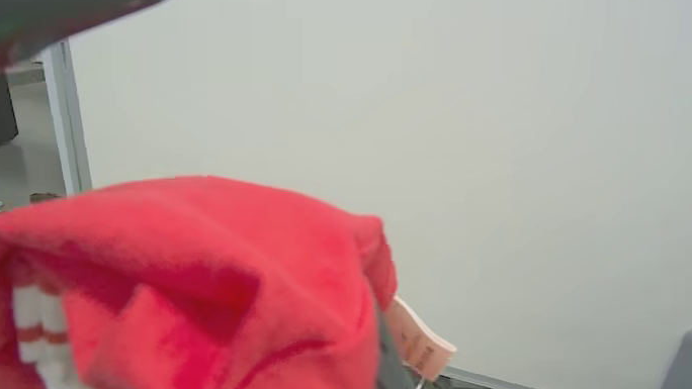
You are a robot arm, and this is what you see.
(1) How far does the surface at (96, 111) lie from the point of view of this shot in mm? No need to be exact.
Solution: around 816 millimetres
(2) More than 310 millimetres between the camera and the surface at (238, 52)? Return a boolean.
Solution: true
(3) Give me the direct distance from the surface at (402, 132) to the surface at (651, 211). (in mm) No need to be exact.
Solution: around 314 millimetres
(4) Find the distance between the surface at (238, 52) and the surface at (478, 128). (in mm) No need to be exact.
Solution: around 339 millimetres
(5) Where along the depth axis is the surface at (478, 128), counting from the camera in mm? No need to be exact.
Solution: around 628 millimetres
